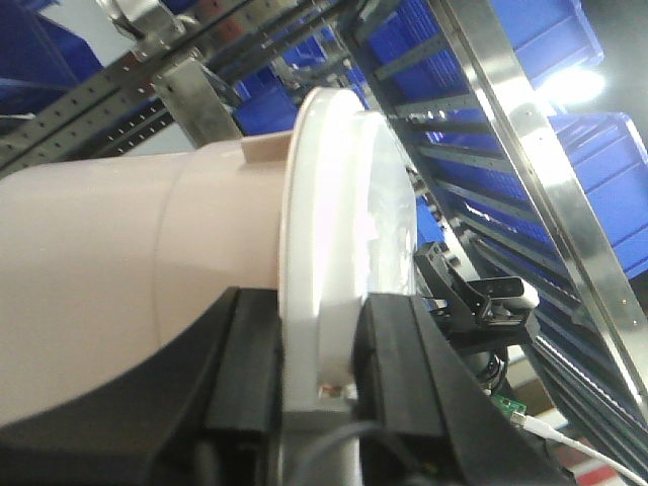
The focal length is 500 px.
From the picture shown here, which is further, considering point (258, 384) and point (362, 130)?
point (362, 130)

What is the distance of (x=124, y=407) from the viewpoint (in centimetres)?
6.5

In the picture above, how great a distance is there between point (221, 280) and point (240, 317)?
0.141 feet

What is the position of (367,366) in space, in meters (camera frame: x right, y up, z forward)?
(0.010, -0.025, 0.088)

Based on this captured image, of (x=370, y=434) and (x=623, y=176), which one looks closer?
(x=370, y=434)

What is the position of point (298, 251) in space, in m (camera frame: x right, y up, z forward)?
(-0.003, -0.006, 0.100)

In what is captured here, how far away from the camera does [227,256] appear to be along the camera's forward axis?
0.458ft

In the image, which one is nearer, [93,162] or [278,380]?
[278,380]

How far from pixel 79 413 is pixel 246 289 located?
5.3 cm

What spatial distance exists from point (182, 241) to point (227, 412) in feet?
0.268

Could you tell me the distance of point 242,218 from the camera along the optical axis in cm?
14.3

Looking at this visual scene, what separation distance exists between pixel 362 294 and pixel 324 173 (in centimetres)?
2.7

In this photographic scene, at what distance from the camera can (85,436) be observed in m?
0.057

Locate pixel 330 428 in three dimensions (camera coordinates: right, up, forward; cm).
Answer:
(0.4, -4.4, 10.5)

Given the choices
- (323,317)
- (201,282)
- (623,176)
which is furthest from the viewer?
(623,176)

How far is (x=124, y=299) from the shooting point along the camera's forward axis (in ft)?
0.466

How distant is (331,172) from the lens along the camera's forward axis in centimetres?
11.0

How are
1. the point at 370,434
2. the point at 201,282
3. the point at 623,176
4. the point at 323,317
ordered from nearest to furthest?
the point at 370,434 < the point at 323,317 < the point at 201,282 < the point at 623,176

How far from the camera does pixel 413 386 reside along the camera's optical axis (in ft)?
0.257

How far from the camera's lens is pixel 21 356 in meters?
0.136

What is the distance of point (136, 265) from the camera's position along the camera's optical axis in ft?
0.474

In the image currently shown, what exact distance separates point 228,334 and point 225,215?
0.062 meters

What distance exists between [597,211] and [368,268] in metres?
1.115
